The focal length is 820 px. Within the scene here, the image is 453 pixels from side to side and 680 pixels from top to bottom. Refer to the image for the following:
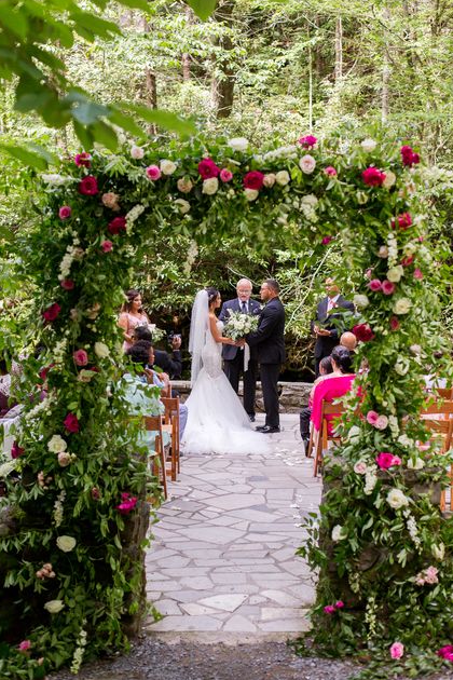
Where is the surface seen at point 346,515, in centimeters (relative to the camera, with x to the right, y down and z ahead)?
(67, 98, 463)

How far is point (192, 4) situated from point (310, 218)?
8.74 feet

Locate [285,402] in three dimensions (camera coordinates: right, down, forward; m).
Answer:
(0.95, 1.00, 13.34)

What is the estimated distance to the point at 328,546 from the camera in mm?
4682

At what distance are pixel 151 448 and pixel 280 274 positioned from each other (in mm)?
7325

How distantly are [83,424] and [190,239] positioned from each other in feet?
3.98

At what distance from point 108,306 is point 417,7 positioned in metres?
11.0

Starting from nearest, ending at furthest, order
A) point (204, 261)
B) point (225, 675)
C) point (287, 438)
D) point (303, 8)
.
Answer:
point (225, 675), point (287, 438), point (303, 8), point (204, 261)

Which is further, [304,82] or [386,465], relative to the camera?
[304,82]

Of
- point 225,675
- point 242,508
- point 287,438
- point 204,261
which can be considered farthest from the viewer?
point 204,261

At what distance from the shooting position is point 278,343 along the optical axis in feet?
35.0

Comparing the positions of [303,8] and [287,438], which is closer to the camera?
[287,438]

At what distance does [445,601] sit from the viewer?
4.54m

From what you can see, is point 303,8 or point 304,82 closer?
point 303,8

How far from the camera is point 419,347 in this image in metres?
4.65

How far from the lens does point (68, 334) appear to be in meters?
4.51

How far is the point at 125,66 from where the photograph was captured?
42.2 feet

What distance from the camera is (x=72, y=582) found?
4545mm

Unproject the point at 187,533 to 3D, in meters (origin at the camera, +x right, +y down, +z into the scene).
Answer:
(-0.32, 1.55, 6.64)

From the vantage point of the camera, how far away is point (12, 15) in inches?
61.4

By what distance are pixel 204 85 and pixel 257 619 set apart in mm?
12502

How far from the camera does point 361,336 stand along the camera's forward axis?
459cm

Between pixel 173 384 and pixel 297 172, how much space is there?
8.94 meters
